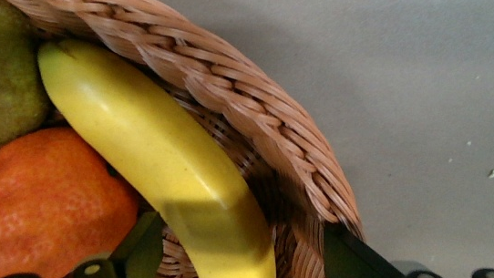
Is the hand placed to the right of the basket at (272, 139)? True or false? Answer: false
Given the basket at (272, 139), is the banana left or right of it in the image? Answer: left
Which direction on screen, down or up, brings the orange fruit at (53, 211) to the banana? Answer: up
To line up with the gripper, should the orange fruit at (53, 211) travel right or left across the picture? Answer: right
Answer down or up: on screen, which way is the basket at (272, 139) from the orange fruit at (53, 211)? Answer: up
